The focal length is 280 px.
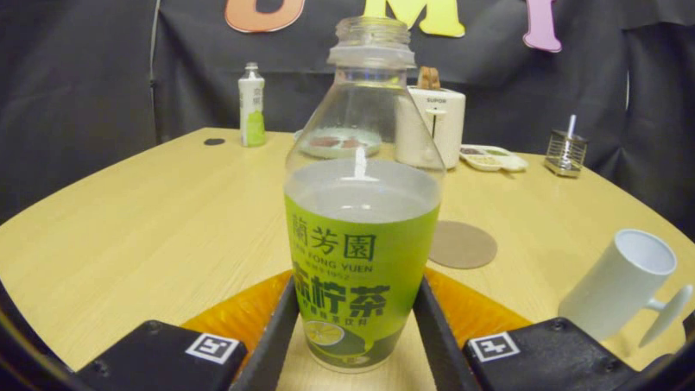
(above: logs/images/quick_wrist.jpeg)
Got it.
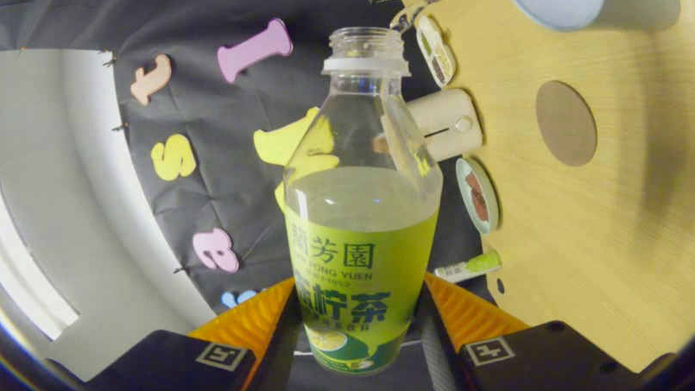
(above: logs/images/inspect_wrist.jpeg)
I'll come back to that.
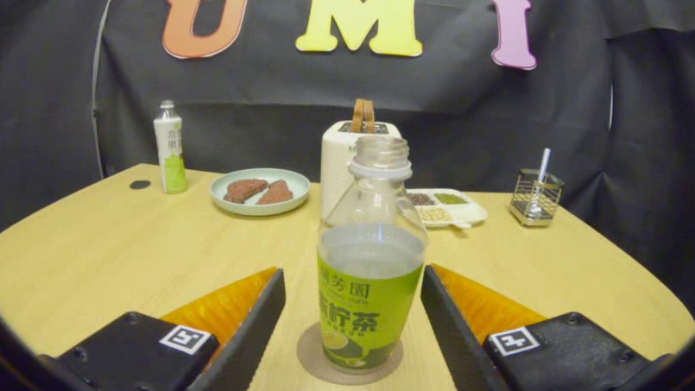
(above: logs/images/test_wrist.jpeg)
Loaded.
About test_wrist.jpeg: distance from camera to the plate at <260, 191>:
0.54 m.
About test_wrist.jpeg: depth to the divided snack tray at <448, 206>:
0.50 m.
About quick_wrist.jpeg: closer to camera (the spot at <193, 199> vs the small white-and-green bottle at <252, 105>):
The spot at <193, 199>.
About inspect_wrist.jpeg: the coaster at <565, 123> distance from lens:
0.25 m.
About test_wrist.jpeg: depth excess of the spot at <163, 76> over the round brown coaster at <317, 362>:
0.40 m.
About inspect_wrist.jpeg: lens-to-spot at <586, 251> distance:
0.27 m.
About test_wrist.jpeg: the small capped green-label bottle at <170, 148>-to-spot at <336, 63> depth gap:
0.19 m.
